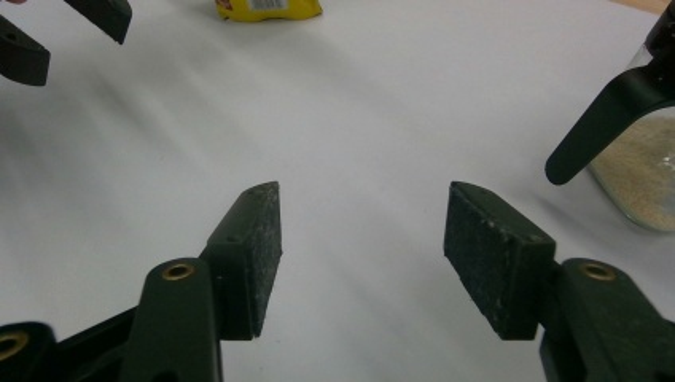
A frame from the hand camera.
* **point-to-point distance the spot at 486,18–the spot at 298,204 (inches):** 8.7
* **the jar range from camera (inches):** 7.4
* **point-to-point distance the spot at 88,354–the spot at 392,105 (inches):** 8.4
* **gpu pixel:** not in the image
